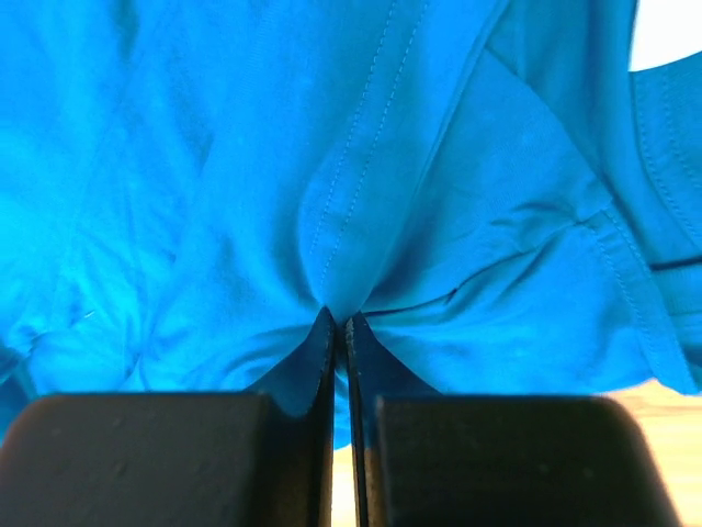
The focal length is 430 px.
How much deeper does pixel (420,46) sit in the image than pixel (414,448)?
Answer: 2.9in.
How much deeper does pixel (224,306) sit in the image than pixel (668,22)?
Answer: 1.7in.
Can you tell how far pixel (260,24) is from the camera?
Answer: 4.2in.
Give me the range from the camera to pixel (493,191).
Answer: 4.9in.
Is pixel (475,288) in excess of 4in from the lens?
Answer: Yes.
How far is pixel (493,191) located from pixel (668,22)?
Answer: 2.2in.
